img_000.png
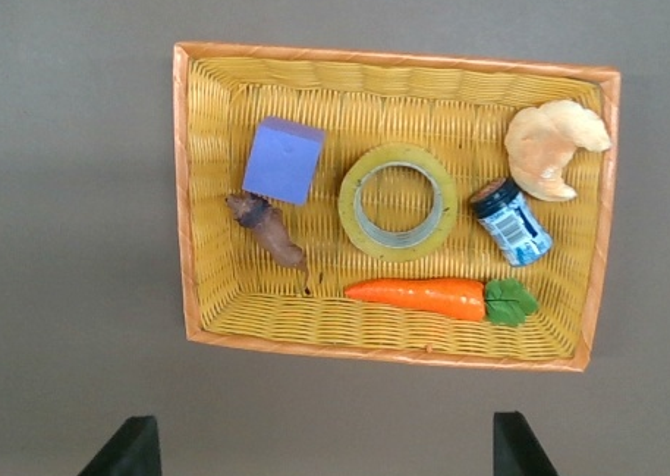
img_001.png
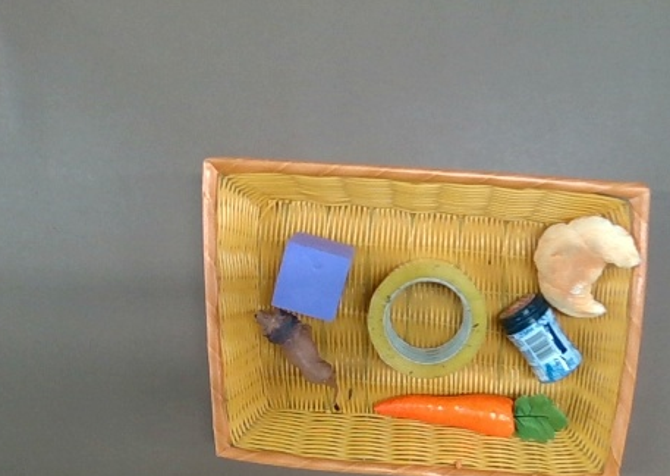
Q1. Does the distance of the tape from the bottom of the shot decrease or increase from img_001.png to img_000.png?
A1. increase

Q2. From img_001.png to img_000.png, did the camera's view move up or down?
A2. down

